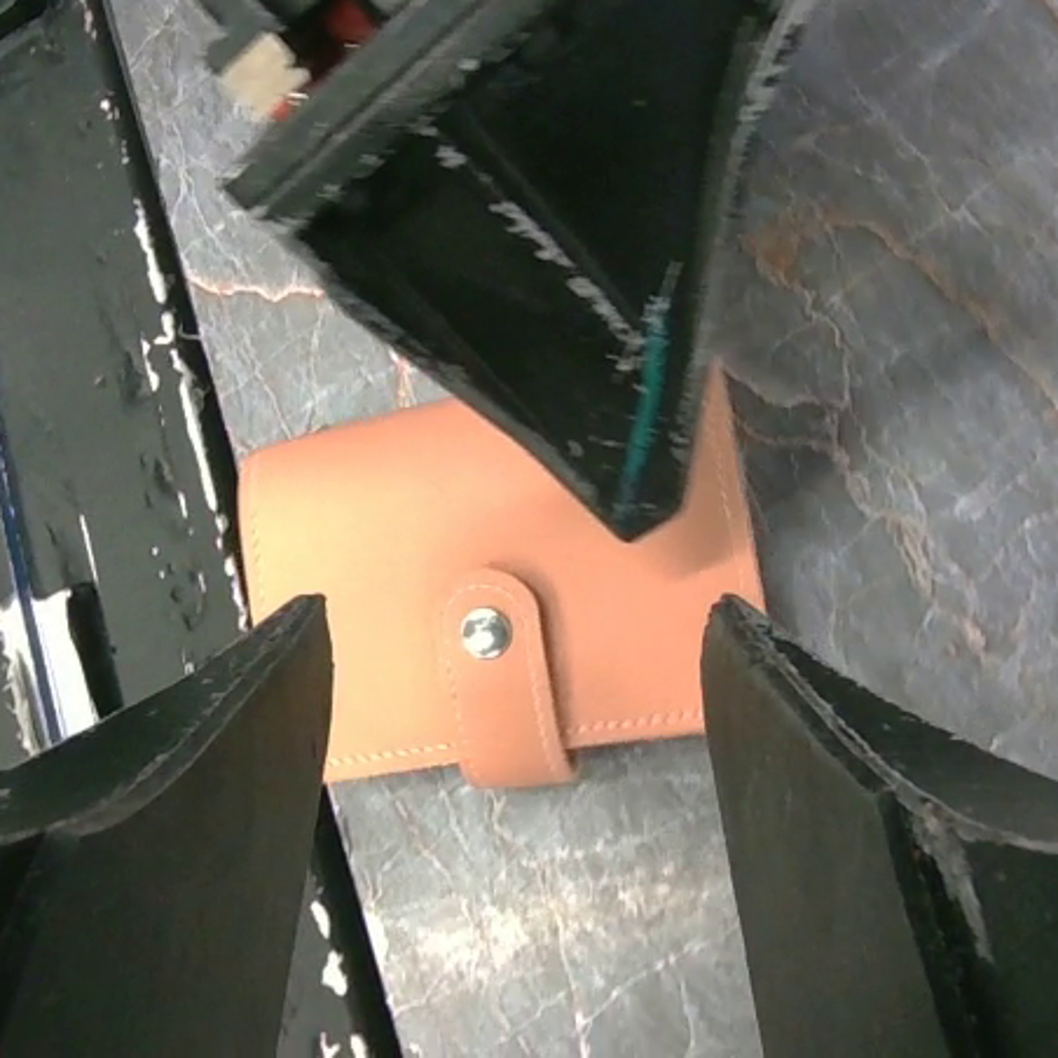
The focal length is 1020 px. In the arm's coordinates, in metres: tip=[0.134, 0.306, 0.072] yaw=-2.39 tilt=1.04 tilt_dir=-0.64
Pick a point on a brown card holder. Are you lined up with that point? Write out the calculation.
Brown card holder: at (513, 623)
Spot straight below the gripper: (590, 616)
Offset right in the picture ≈ -0.013 m
Offset up in the picture ≈ -0.001 m
Picture right, in the arm's axes = (cos(yaw), sin(yaw)) = (cos(-2.39), sin(-2.39)) = (-0.731, -0.683)
Picture up, in the arm's axes = (-sin(yaw), cos(yaw)) = (0.683, -0.731)
Move = offset right * picture right + offset up * picture up = -0.013 * (-0.731, -0.683) + (-0.001) * (0.683, -0.731) = (0.009, 0.010) m
New position = tip + move = (0.134, 0.306) + (0.009, 0.010) = (0.143, 0.316) m
Length of the move = sqrt(0.009^2 + 0.010^2) = 0.013 m
Lined up (within 0.02 m)? 0.013 < 0.02, so yes
